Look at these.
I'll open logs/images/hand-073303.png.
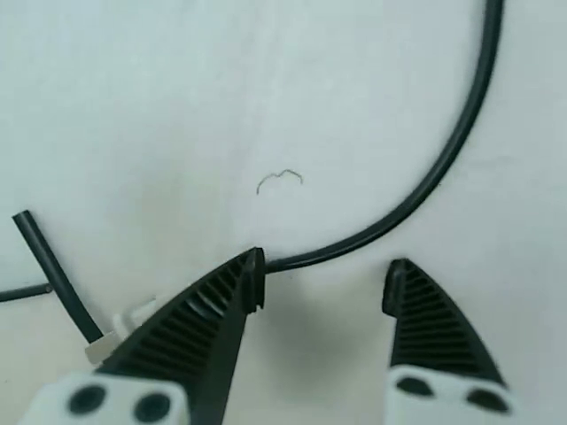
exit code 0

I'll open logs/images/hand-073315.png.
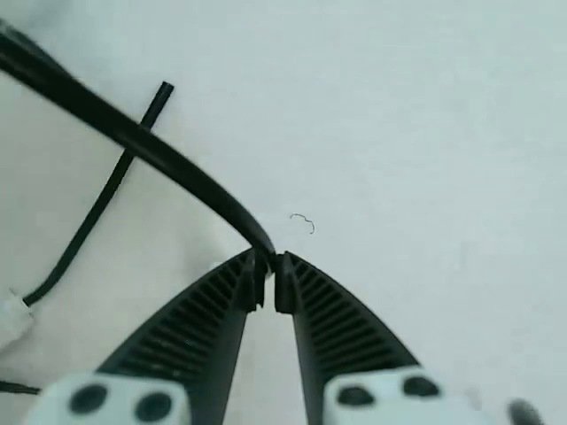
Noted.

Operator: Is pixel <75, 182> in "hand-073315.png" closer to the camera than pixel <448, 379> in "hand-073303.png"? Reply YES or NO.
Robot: NO
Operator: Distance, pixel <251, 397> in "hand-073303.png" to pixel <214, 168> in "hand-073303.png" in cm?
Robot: around 9.1 cm
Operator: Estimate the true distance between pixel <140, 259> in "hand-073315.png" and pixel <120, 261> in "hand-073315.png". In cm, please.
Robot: around 1.0 cm
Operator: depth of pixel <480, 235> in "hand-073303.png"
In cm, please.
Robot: around 12.1 cm
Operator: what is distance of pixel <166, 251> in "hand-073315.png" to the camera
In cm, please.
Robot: around 19.9 cm
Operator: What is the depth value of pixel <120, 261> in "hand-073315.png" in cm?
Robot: around 20.0 cm
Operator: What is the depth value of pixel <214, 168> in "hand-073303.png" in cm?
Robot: around 12.3 cm
